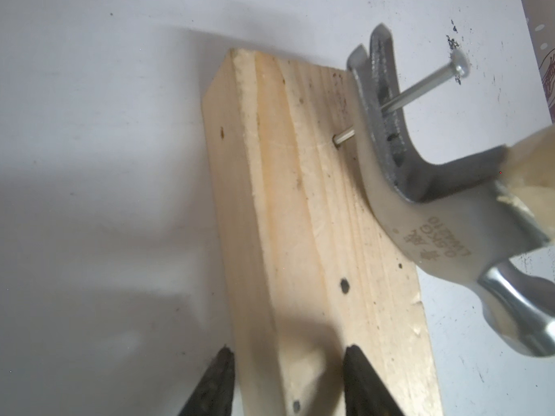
Question: whats the distance to the wooden block at (322, 281) from the gripper fingers
Options: 0.028 meters | 0.043 meters
Answer: 0.028 meters

